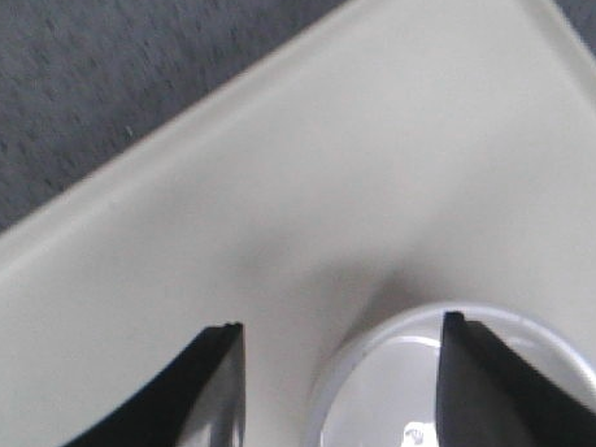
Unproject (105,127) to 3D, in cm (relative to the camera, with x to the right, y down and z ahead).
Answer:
(-8.1, -4.0, 27.6)

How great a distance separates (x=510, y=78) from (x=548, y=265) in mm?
85

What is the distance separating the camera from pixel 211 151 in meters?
0.273

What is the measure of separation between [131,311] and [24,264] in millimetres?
46

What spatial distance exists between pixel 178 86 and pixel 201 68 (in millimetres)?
13

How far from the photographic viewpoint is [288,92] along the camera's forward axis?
27.7 centimetres

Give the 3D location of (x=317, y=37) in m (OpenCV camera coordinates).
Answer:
(0.008, -0.080, 0.272)

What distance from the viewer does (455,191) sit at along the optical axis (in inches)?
10.76

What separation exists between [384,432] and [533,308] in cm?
8.1

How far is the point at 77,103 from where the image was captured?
0.909 ft

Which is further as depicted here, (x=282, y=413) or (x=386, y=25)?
(x=386, y=25)

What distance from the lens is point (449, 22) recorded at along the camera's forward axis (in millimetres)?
283

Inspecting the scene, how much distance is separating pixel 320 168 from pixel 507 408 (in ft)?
0.636

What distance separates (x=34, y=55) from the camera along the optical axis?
28.0cm

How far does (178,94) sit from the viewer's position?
279 mm

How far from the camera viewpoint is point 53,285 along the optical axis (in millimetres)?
263

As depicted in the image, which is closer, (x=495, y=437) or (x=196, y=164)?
(x=495, y=437)

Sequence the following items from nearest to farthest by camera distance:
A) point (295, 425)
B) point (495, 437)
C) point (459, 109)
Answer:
point (495, 437) < point (295, 425) < point (459, 109)

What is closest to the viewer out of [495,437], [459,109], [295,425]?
[495,437]

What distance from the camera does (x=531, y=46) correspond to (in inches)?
11.20

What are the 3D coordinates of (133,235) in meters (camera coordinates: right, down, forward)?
(-0.067, 0.005, 0.267)

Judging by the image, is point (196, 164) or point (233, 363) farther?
point (196, 164)

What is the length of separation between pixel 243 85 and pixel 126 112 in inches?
2.03
